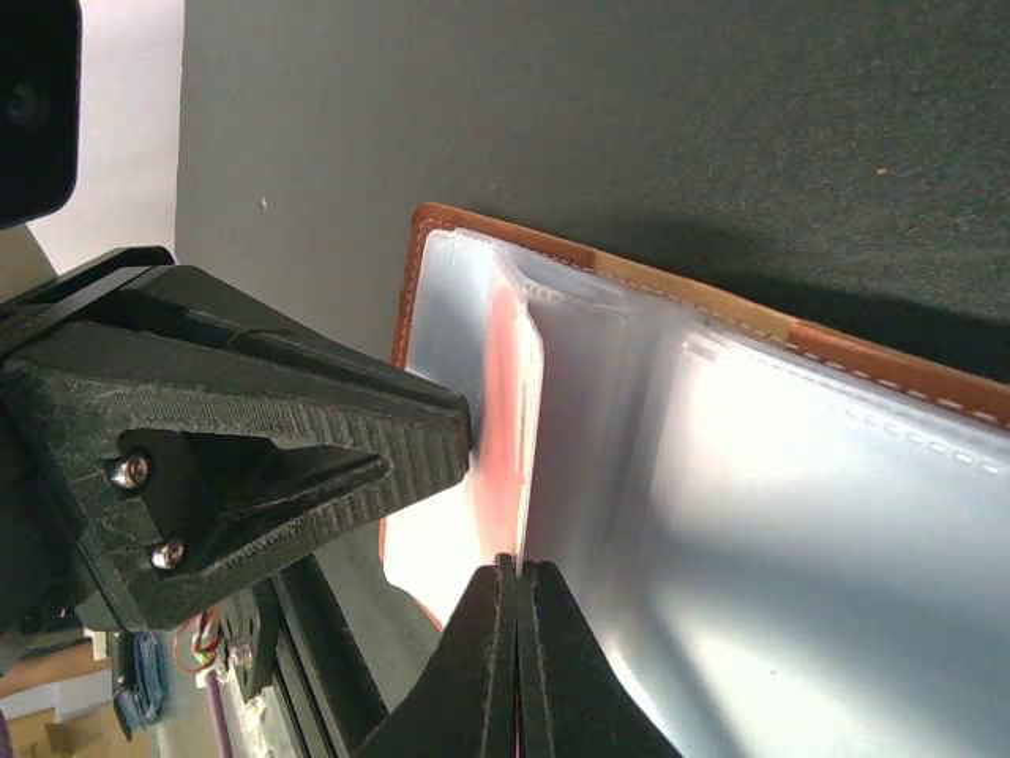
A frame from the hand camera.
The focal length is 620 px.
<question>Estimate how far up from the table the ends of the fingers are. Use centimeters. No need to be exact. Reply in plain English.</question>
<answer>The drop is 2 cm.</answer>
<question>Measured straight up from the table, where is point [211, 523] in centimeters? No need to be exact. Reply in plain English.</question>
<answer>Its height is 5 cm.</answer>
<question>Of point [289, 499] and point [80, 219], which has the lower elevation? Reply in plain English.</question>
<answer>It's point [289, 499].</answer>
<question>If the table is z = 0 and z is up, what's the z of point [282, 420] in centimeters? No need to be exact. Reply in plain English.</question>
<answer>It's 4 cm up.</answer>
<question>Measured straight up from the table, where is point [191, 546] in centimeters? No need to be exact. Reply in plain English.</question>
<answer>Its height is 5 cm.</answer>
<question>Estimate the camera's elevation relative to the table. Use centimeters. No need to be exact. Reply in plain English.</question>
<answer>The camera is at 8 cm.</answer>
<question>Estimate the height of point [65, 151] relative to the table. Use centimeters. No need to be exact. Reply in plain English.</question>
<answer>Its height is 8 cm.</answer>
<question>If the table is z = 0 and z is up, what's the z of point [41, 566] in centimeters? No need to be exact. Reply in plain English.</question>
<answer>Its height is 8 cm.</answer>
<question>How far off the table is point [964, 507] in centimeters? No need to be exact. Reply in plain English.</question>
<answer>It's 0 cm up.</answer>
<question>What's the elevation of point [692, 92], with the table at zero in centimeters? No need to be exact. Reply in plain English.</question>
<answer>Its height is 0 cm.</answer>
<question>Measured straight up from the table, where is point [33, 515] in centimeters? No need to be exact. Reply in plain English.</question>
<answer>Its height is 8 cm.</answer>
